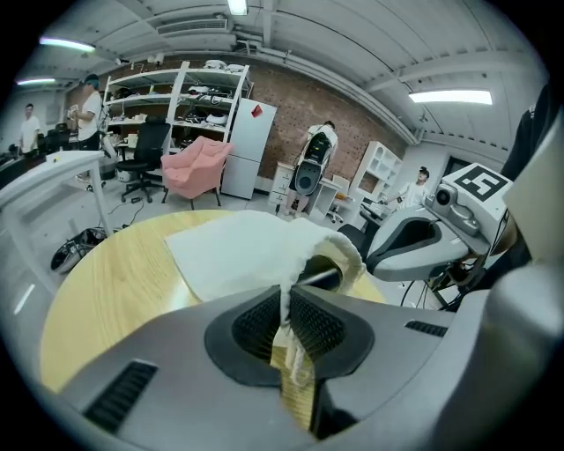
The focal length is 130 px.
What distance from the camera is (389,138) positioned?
8.598ft

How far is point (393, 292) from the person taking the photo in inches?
59.40

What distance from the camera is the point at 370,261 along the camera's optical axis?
119 millimetres

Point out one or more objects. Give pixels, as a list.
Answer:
- dark hair dryer (318, 277)

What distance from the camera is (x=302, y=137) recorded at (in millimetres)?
2491

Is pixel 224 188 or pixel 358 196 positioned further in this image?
pixel 358 196

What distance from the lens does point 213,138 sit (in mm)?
2088

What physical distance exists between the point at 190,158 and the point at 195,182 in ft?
1.955

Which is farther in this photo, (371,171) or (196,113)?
(371,171)

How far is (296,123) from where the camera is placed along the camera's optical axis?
7.660ft

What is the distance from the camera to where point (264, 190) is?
2.926 m

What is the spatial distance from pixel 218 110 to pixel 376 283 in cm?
386.6

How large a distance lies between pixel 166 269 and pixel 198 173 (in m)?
1.419

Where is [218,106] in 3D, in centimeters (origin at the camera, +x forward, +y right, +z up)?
(171.3, -111.7, 201.0)

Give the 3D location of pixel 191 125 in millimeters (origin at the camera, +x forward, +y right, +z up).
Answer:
(1509, -1381, 1475)

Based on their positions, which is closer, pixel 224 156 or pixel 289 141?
pixel 224 156

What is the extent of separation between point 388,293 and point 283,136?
3293 millimetres

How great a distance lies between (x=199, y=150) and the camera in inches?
63.06
